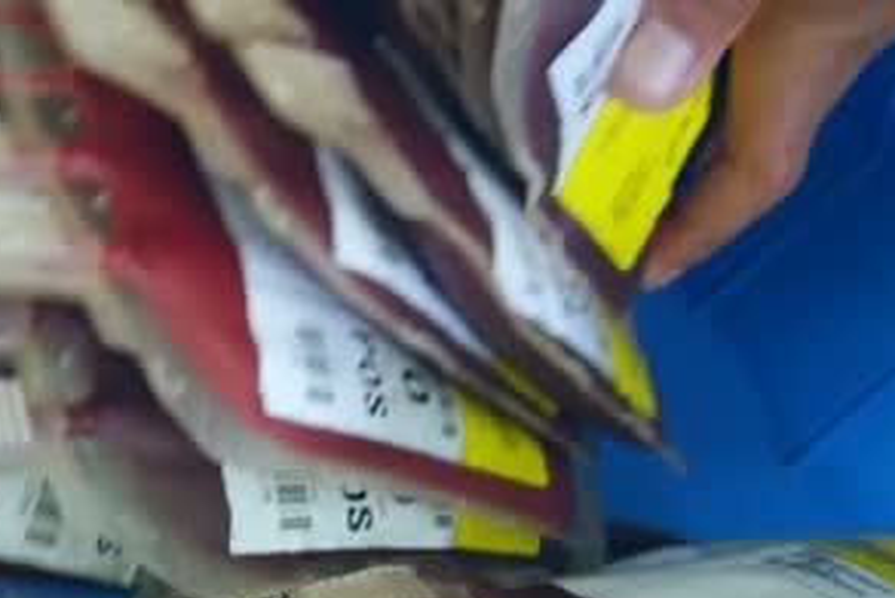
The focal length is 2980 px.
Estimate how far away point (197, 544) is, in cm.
64.6
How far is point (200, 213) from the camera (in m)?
0.630
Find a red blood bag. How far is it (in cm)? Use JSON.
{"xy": [274, 323], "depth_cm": 62.2}
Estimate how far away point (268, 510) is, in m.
0.644
